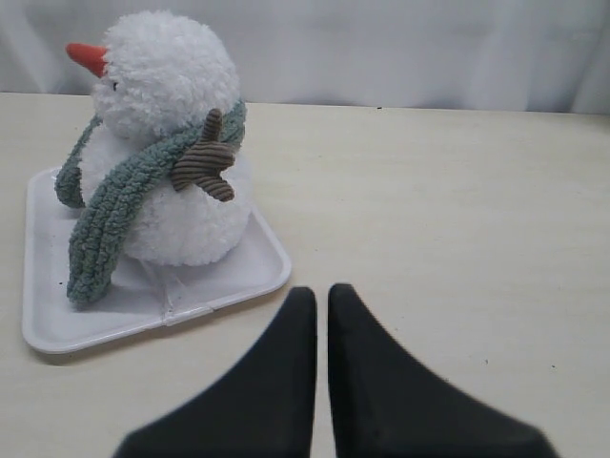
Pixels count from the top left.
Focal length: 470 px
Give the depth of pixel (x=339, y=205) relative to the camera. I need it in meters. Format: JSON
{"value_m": 0.491}

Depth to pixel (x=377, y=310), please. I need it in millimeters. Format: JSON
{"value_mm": 372}

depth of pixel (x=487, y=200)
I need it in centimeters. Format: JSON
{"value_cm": 51.7}

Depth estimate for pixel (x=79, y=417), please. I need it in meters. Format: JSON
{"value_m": 0.284}

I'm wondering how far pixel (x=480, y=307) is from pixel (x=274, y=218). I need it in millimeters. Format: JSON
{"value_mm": 204}

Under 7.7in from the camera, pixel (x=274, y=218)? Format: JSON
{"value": false}

